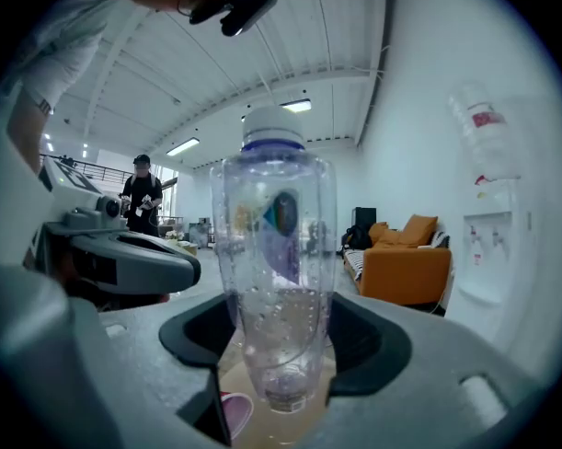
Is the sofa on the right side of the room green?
No, the sofa is orange.
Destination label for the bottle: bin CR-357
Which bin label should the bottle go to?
The bottle should go to bin CR-357.
Has the bottle seen at <277, 282> got more than 0.11m of space between it and the camera?
Nope
The bottle seen at <277, 282> from pixel <205, 115>, distance?
3.22m
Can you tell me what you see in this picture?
A clear plastic bottle is held upright between dark gripper jaws in a white-walled room, with a person in black, an orange sofa and a water dispenser in the background.
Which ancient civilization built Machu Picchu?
Machu Picchu was built by the Inca civilization.
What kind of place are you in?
A large indoor room with white walls
